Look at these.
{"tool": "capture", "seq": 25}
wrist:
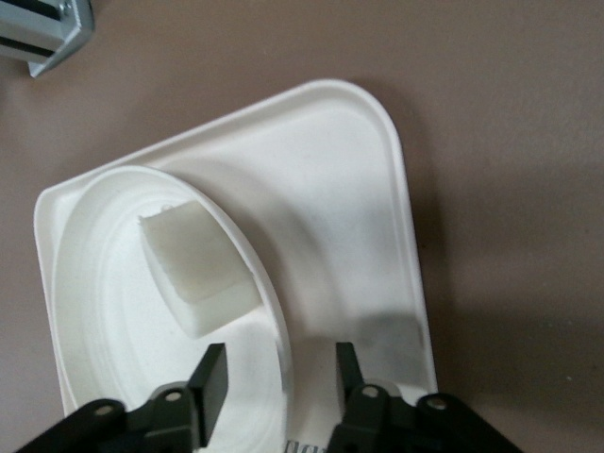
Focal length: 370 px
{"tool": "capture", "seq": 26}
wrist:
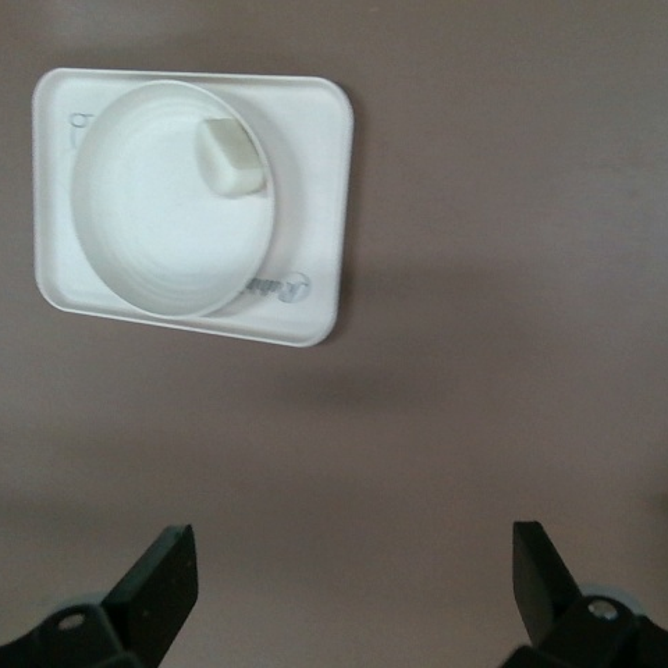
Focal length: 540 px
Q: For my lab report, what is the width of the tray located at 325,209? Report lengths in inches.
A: about 8.8 inches
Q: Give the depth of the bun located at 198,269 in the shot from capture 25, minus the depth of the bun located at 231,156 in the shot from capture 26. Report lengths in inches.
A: -10.4 inches
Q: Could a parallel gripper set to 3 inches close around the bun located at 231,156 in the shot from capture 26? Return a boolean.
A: true
